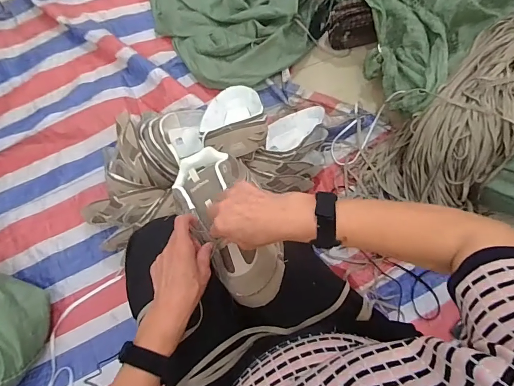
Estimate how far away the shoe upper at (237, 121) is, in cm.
89.3
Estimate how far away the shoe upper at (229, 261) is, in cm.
54.1
